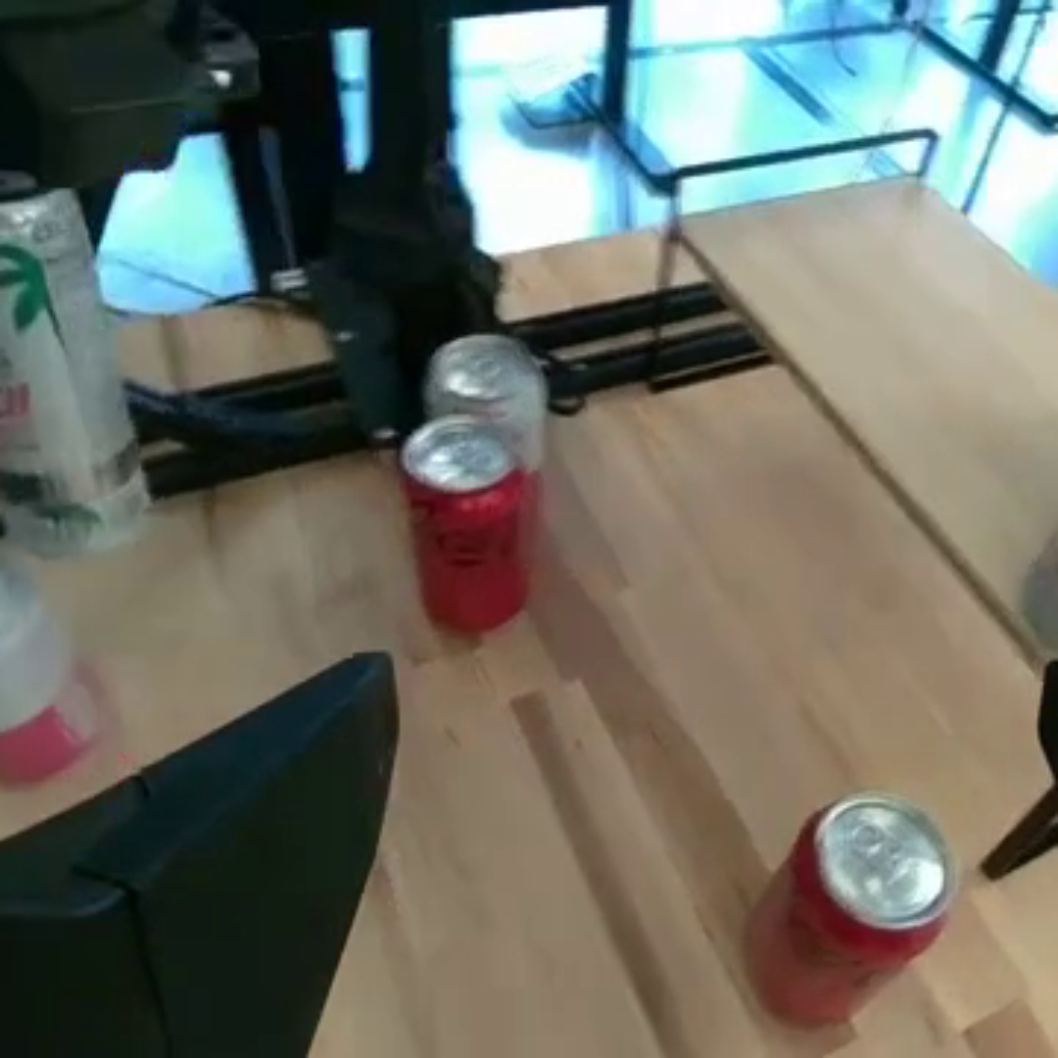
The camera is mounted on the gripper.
Seen from the camera, in which direction would pushing the tall silver printed beverage can at pixel (x=19, y=321) sideways never bring it nearer to the red can at pixel (x=853, y=906): left or right?
Left.
Filling the blank in 'the red can at pixel (x=853, y=906) is to the ___ of the tall silver printed beverage can at pixel (x=19, y=321)', which word makes it true, right or left?
Right.
